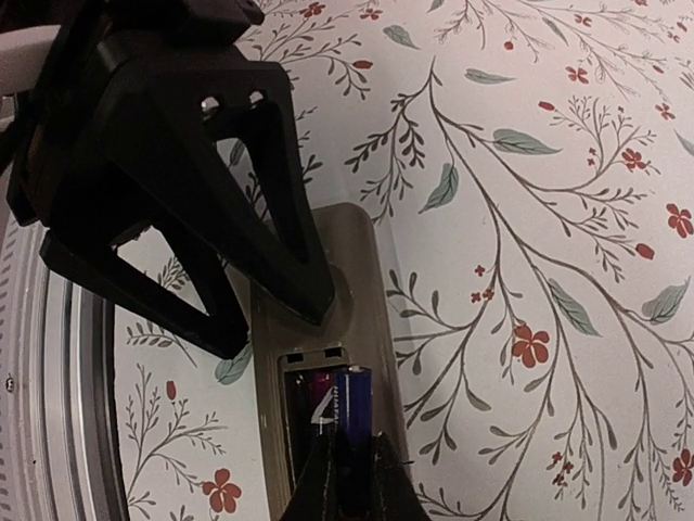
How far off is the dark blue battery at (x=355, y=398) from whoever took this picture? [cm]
8.8
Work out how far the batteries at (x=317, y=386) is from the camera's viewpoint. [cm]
11.1
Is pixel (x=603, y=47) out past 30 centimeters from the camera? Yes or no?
no
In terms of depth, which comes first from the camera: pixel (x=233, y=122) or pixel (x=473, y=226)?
pixel (x=233, y=122)
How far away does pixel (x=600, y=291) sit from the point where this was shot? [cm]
11.9
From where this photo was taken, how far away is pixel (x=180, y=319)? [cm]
11.4
